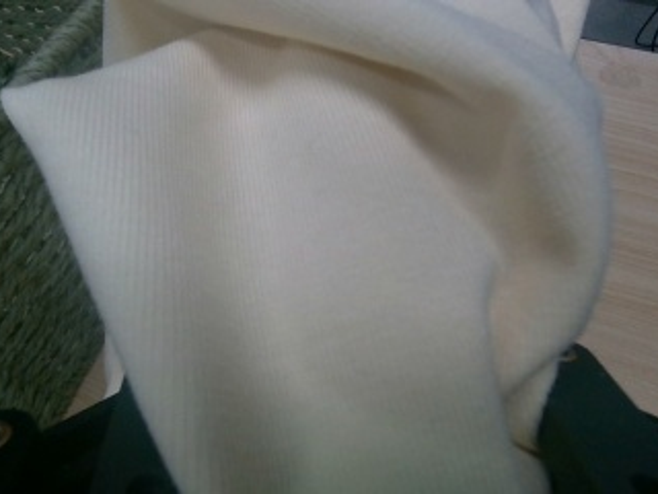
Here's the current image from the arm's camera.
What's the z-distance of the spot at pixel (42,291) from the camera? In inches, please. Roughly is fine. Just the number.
6
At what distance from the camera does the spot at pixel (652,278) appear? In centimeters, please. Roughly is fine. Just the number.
23
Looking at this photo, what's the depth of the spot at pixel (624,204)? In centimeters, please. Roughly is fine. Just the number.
25
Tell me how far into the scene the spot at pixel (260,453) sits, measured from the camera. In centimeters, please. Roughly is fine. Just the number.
5
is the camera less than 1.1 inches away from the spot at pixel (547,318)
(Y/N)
N
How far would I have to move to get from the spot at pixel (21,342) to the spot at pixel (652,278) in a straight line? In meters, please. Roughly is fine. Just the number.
0.28
